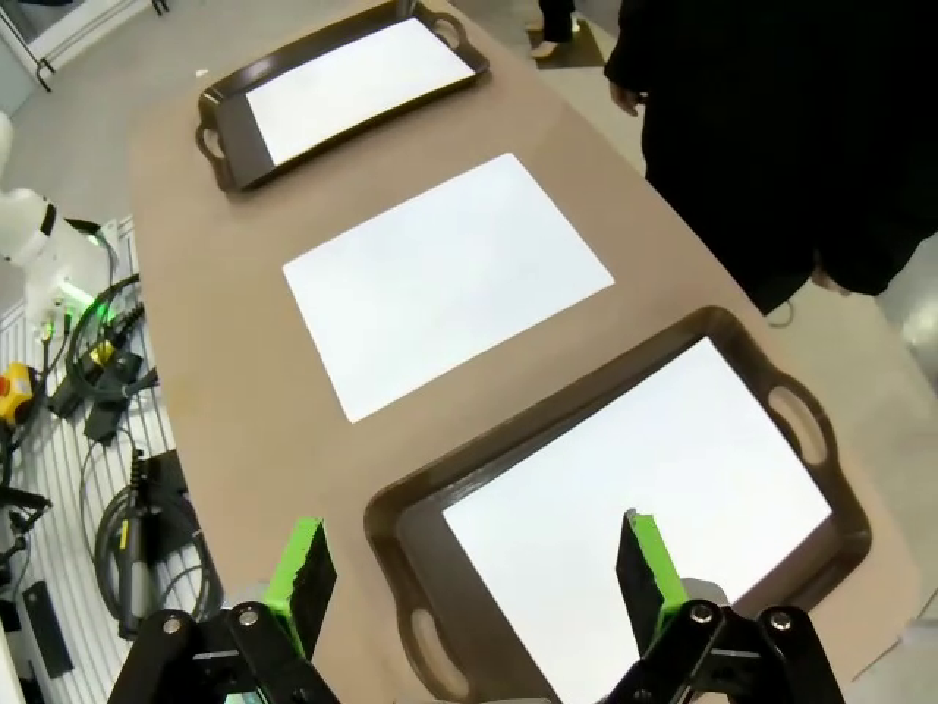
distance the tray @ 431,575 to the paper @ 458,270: 29.9 cm
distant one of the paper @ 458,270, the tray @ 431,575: the paper
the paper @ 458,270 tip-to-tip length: 29.3 cm
